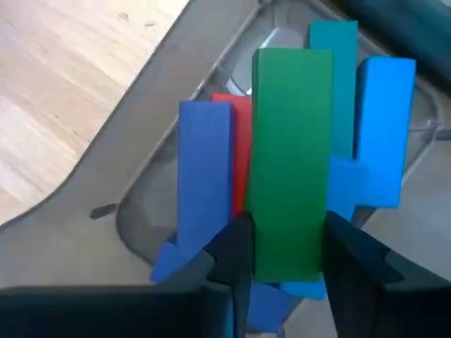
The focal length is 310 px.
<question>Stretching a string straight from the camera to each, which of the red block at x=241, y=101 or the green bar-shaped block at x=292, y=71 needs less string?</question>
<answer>the green bar-shaped block</answer>
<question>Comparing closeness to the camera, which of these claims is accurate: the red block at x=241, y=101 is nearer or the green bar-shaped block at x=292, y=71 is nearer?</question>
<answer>the green bar-shaped block is nearer</answer>
